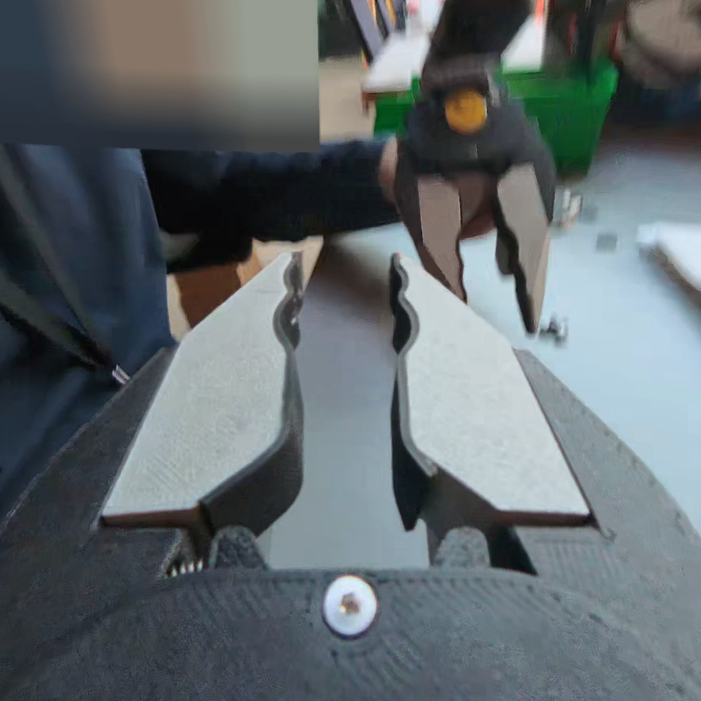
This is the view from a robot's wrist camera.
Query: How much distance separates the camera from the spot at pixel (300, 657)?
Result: About 5.0 centimetres from the camera.
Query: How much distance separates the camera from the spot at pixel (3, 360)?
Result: About 24.0 centimetres from the camera.
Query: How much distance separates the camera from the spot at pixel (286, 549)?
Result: About 22.3 centimetres from the camera.
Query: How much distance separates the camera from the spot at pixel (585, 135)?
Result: About 51.0 centimetres from the camera.
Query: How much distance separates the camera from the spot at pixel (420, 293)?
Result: About 11.2 centimetres from the camera.
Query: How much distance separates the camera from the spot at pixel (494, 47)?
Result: About 21.4 centimetres from the camera.
